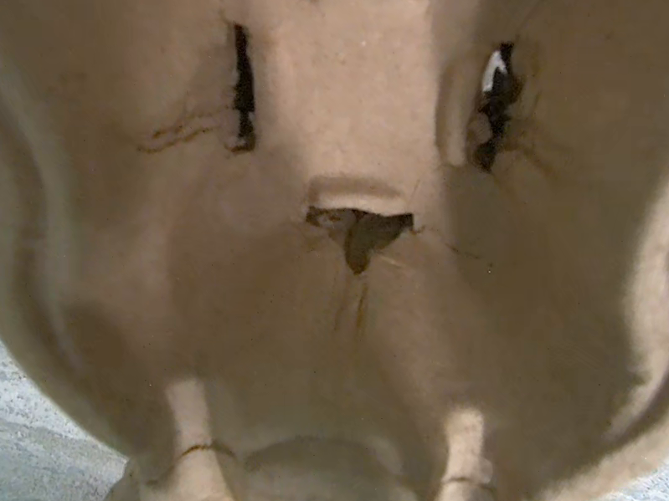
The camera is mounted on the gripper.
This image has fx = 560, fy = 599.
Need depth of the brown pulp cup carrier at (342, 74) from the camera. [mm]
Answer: 100 mm
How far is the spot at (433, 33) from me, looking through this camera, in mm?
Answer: 94 mm
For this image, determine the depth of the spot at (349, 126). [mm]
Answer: 106 mm
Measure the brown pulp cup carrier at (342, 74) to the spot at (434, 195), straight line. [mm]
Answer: 29 mm
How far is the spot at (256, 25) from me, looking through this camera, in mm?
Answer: 95 mm
